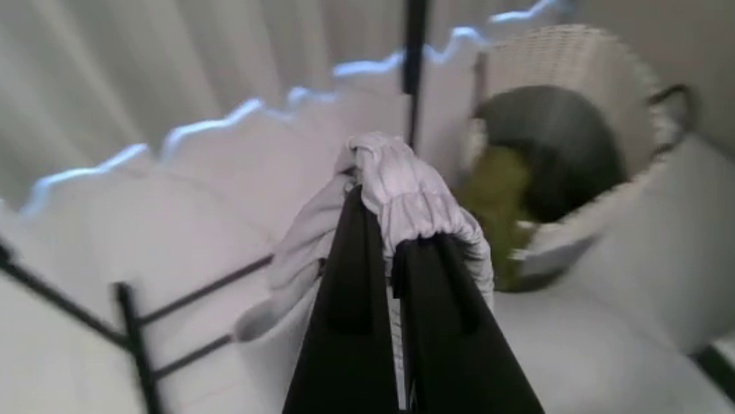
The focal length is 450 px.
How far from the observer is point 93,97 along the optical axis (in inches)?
46.34

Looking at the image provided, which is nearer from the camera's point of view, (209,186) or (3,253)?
(3,253)

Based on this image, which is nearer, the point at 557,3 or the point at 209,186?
the point at 209,186

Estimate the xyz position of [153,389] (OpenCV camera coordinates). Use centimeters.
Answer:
(-46.3, 39.7, 94.6)

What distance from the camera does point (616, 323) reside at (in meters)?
1.035

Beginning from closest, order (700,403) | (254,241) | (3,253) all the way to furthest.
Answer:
(3,253) → (700,403) → (254,241)

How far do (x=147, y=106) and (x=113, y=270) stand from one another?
473 millimetres

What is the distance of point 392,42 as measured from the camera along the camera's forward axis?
1.513 meters

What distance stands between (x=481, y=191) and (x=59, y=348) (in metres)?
1.025

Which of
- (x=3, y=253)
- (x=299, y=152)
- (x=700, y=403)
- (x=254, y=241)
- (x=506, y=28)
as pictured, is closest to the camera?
(x=3, y=253)

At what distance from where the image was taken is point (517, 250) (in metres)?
0.680

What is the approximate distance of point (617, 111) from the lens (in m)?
0.923

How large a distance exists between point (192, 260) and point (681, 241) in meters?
1.240

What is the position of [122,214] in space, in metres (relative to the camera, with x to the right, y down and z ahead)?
(-0.693, 0.022, 1.235)

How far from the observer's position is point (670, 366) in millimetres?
978

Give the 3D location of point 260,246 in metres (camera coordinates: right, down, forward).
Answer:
(-0.280, 0.104, 1.167)

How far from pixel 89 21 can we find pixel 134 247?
22.50 inches

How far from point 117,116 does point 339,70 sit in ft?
2.330

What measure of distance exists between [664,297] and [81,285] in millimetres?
1421

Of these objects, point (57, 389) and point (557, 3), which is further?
point (557, 3)

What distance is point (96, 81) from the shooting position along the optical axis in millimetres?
1122

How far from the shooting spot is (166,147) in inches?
53.43

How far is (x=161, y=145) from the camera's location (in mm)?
1345
